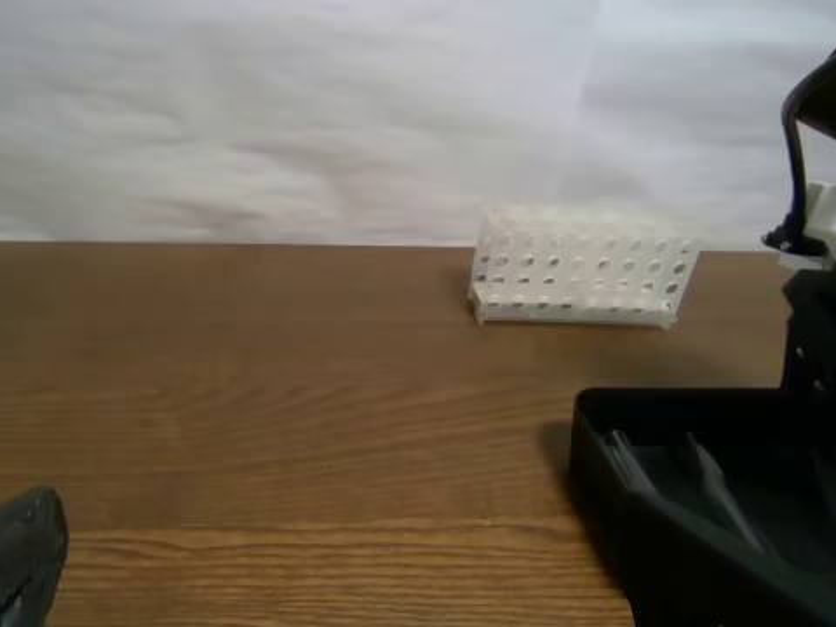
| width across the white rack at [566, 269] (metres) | 0.093 |
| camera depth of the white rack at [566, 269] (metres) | 0.474 |
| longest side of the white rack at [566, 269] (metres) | 0.180 |
